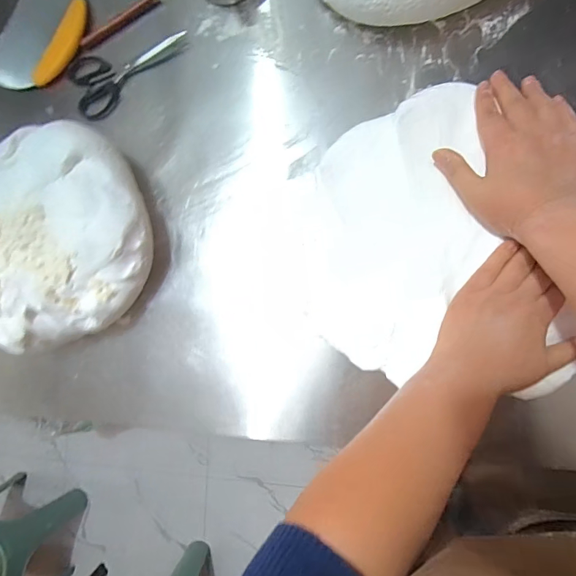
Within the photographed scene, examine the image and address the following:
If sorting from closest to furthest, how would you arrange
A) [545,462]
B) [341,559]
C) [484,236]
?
1. [341,559]
2. [484,236]
3. [545,462]

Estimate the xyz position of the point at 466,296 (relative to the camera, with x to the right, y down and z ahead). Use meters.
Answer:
(0.160, 0.008, 0.338)

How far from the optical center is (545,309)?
0.321 meters

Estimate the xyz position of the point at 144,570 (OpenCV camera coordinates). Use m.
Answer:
(-0.486, 0.962, 1.282)

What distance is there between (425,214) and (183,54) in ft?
1.100

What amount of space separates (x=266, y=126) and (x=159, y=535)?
1390 mm

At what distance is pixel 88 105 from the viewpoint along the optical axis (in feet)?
1.487

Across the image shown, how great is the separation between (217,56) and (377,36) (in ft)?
0.589

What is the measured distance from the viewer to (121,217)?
1.228 ft

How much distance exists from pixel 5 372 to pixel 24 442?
43.5 centimetres

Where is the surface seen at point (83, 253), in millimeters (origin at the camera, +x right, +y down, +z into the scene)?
(-204, -34, 375)

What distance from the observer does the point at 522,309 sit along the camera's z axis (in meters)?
0.323

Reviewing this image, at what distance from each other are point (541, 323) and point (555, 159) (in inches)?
5.33

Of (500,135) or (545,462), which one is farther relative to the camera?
(545,462)

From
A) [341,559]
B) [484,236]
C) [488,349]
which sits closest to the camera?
[341,559]

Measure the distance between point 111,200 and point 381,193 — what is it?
267 mm

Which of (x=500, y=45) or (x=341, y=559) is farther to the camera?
(x=500, y=45)

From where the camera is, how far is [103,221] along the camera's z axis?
1.210 feet

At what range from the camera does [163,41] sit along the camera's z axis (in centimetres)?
44.7

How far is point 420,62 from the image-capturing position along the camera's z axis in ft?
1.287

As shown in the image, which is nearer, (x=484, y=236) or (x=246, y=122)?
(x=484, y=236)

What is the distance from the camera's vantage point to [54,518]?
1157mm

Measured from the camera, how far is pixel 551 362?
1.038ft
